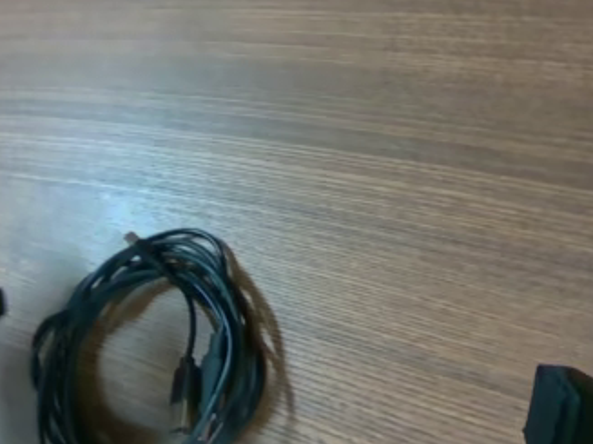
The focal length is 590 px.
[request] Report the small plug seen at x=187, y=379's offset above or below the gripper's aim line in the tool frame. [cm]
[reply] 13.2cm down.
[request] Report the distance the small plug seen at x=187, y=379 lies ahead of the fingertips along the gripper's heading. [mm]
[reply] 142mm forward.
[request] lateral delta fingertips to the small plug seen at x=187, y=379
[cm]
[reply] 3.6cm left.
